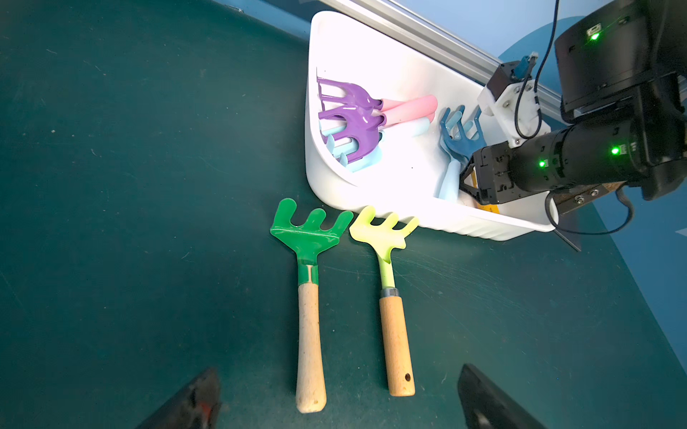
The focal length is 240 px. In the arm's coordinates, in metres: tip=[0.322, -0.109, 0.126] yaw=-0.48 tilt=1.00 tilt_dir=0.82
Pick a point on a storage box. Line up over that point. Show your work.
Storage box: pixel (411, 205)
Where the gripper would land: (284, 357)
Offset right in the image ≈ 0.103 m
Offset up in the image ≈ 0.126 m
Image right, in the arm's axes = (cos(yaw), sin(yaw)) = (cos(-0.48), sin(-0.48)) = (0.887, -0.462)
Image up, in the arm's axes = (-sin(yaw), cos(yaw)) = (0.462, 0.887)
Move = offset right × image right + offset up × image up = 0.103 × (0.887, -0.462) + 0.126 × (0.462, 0.887) = (0.150, 0.064) m
Goal = tip + move = (0.322, -0.109) + (0.150, 0.064) = (0.472, -0.045) m
Length of the move = √(0.150² + 0.064²) = 0.163 m
Lined up already (within 0.02 m)? 0.163 ≥ 0.02, so no
